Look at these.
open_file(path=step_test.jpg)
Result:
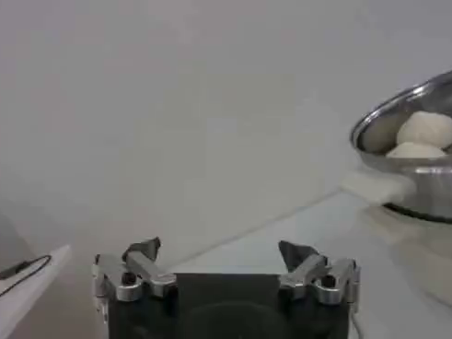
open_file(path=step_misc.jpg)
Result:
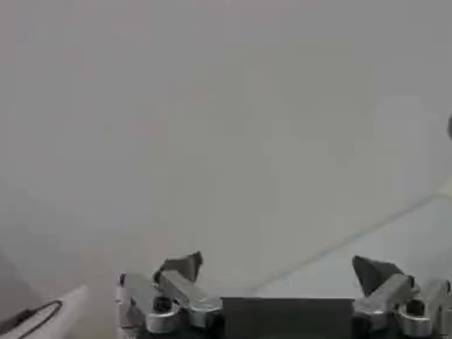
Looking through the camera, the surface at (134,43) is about 657 millimeters away.
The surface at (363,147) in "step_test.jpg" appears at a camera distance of 433 millimeters.
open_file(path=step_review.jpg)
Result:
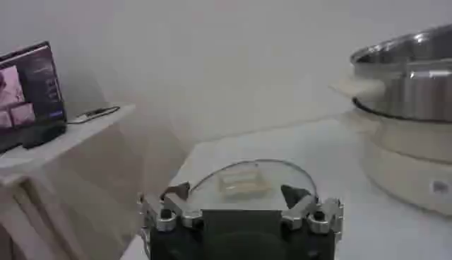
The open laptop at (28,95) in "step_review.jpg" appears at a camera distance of 779 millimeters.
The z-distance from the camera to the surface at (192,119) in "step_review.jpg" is 842 millimeters.
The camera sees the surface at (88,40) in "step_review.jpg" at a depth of 796 millimeters.
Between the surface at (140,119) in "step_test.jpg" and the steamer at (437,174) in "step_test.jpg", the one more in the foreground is the steamer at (437,174) in "step_test.jpg".
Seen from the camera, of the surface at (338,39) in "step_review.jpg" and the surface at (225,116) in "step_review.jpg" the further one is the surface at (225,116) in "step_review.jpg".
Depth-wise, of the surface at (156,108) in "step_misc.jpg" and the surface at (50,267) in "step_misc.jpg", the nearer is the surface at (156,108) in "step_misc.jpg".
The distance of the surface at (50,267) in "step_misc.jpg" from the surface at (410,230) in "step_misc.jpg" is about 693 millimeters.
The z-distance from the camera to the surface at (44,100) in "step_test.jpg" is 657 millimeters.
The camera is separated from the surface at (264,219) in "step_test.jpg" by 774 millimeters.
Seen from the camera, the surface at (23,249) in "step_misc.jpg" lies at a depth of 793 millimeters.
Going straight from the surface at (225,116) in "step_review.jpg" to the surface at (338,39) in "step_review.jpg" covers 411 millimeters.
